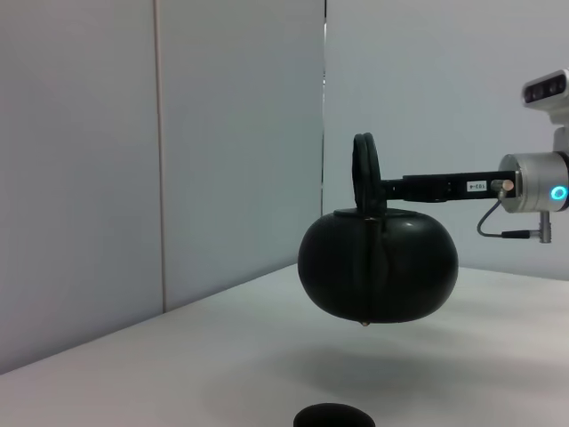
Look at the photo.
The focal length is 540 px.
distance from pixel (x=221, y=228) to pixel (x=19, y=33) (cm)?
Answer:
34.3
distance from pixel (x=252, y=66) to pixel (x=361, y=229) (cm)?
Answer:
43.2
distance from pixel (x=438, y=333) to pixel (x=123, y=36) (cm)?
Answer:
44.9
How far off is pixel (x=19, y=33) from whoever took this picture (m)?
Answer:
0.466
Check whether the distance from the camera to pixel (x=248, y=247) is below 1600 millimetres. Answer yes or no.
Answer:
Yes.
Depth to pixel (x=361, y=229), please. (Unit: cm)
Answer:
38.6
